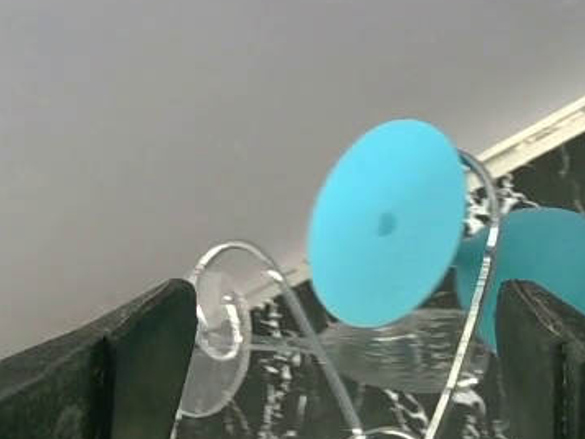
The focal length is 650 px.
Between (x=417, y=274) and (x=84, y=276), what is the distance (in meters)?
0.546

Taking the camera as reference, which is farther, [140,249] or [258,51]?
[140,249]

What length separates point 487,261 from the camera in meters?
0.197

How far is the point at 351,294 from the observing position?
0.224 metres

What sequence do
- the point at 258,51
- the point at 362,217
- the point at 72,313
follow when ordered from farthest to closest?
the point at 72,313 → the point at 258,51 → the point at 362,217

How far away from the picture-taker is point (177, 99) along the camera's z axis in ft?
1.634

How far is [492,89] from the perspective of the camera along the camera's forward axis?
54.1cm

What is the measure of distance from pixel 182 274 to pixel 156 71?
294 mm

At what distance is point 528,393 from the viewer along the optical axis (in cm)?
11.8

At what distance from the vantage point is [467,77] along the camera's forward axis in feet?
1.721

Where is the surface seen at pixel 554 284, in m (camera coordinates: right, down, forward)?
(0.107, 0.027, 0.252)

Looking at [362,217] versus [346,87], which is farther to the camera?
[346,87]

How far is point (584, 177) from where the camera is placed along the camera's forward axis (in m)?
0.526

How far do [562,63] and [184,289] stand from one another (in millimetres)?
480

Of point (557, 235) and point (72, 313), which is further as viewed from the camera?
point (72, 313)

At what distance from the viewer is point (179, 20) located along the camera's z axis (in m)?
0.438

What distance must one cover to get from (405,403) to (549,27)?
34.6cm

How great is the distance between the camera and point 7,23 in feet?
1.382

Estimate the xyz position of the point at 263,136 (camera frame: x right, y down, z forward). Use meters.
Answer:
(-0.023, -0.069, 0.548)

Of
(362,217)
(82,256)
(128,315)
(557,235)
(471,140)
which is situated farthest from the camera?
(82,256)

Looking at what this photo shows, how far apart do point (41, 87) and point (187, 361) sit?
37.5 cm

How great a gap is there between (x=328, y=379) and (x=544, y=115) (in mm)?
329

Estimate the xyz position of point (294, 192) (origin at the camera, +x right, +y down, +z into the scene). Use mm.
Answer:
(3, -26, 622)
